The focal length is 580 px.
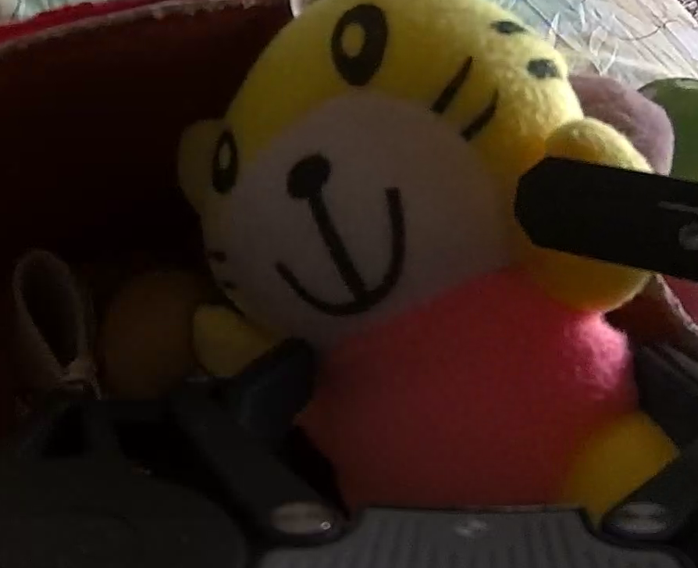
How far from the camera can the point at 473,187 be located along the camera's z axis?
0.124 meters

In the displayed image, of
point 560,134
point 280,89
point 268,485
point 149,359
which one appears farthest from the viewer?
point 149,359

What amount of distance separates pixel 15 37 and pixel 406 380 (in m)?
0.141

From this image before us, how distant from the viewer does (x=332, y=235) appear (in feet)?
0.450

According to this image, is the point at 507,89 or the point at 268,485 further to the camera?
the point at 507,89

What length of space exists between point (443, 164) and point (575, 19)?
390 mm

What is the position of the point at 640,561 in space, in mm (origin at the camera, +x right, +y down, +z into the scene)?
(30, 32, 52)

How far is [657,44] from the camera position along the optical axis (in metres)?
0.438

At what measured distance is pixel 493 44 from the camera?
12.0 cm

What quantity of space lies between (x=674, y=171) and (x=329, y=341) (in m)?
0.178

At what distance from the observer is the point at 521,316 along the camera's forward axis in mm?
125

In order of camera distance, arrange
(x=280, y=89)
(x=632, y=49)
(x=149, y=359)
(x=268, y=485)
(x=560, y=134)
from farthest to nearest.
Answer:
(x=632, y=49), (x=149, y=359), (x=280, y=89), (x=560, y=134), (x=268, y=485)

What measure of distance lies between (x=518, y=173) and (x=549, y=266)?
2.2 cm

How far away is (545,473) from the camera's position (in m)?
0.118

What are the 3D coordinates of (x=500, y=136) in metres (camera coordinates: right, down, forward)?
(0.032, -0.032, 0.119)

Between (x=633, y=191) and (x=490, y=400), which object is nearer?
(x=633, y=191)

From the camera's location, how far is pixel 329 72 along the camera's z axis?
0.439ft

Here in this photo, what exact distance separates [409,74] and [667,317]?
95 mm

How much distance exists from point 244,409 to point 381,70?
0.262ft

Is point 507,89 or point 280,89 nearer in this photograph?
point 507,89

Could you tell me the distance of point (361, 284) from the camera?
0.448 ft

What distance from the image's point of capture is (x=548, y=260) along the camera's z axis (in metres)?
0.123

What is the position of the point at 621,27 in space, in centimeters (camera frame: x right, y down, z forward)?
(23.5, -22.6, 43.5)
